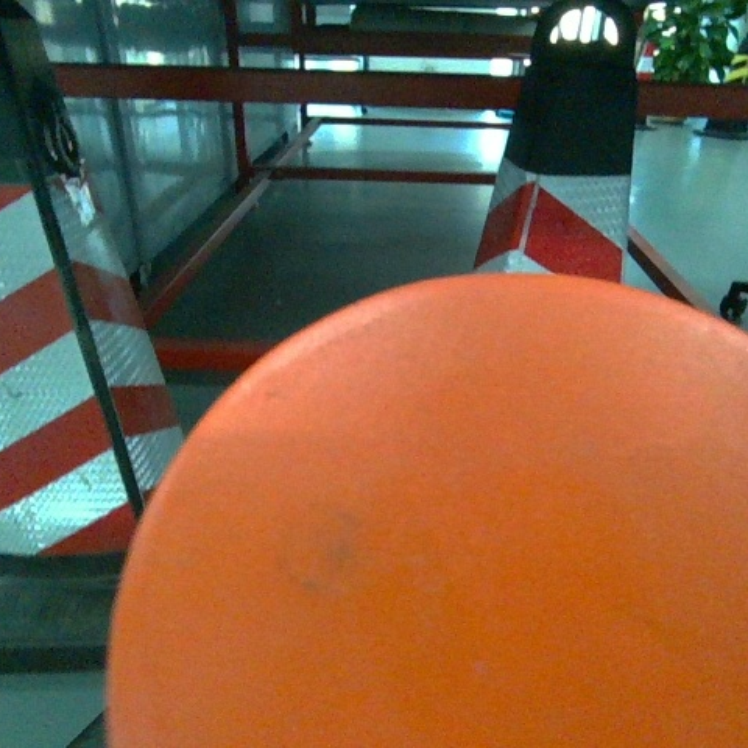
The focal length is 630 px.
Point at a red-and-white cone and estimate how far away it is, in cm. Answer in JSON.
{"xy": [557, 218], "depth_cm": 59.9}
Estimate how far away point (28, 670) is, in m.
0.687
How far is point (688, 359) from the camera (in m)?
0.085
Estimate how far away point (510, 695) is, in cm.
6.6
